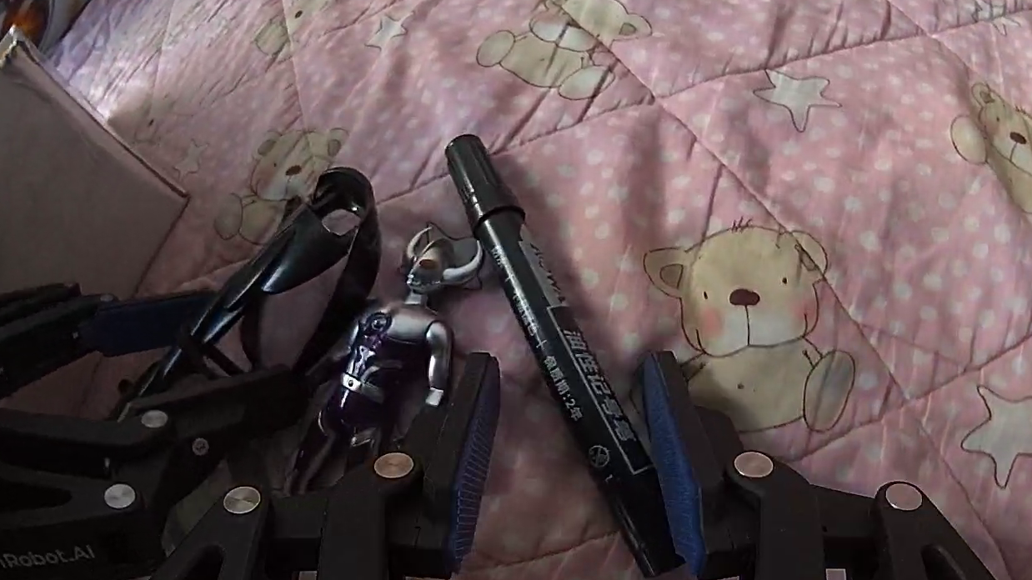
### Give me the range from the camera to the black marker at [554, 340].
about 4.8in

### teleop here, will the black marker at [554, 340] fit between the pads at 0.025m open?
yes

